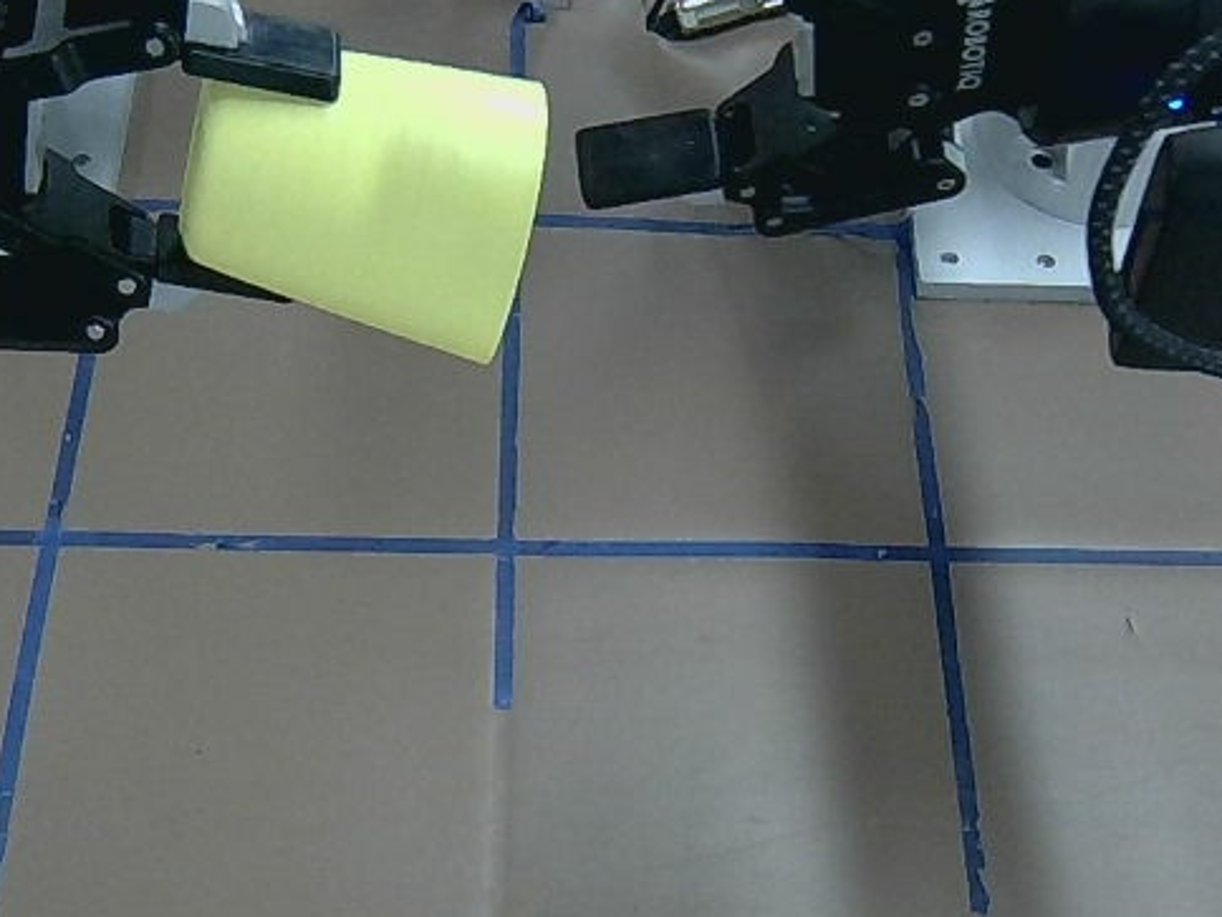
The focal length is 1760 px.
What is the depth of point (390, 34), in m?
1.17
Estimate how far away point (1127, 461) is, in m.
1.02
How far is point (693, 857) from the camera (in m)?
0.88
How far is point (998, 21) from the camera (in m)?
0.42
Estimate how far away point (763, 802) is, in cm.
90.0
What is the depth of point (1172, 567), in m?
0.99
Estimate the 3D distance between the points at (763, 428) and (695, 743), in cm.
21.6
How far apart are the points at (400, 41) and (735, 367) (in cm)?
34.7
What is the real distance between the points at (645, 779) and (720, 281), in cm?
34.4
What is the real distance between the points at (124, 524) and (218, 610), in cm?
7.8
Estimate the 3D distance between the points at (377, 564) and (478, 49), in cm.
40.8
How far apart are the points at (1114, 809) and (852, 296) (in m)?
0.36
